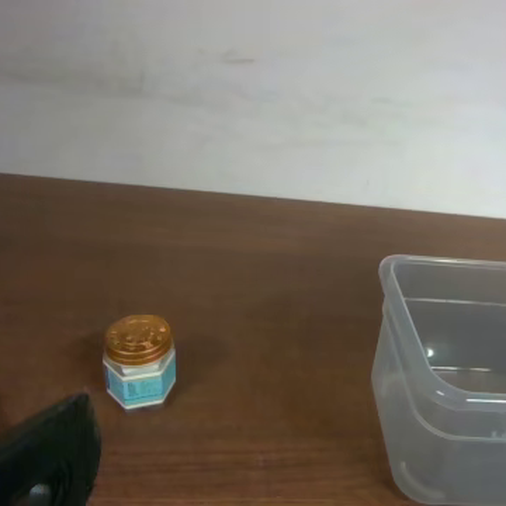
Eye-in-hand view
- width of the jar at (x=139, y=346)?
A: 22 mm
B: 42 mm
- B: 42 mm
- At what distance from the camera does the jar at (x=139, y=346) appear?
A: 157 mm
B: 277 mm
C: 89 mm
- B: 277 mm
